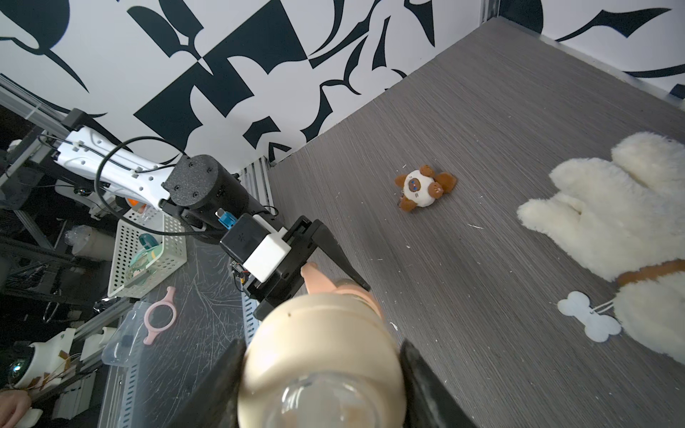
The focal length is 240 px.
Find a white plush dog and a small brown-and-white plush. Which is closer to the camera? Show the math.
White plush dog: at (612, 219), depth ≈ 26.9 cm
Small brown-and-white plush: at (424, 186), depth ≈ 45.3 cm
Comparison: 26.9 < 45.3
Closer to the camera: white plush dog
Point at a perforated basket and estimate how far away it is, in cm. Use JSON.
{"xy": [172, 257], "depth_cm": 67.6}
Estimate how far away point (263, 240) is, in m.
0.19
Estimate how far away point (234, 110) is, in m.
0.64
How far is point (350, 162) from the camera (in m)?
0.61
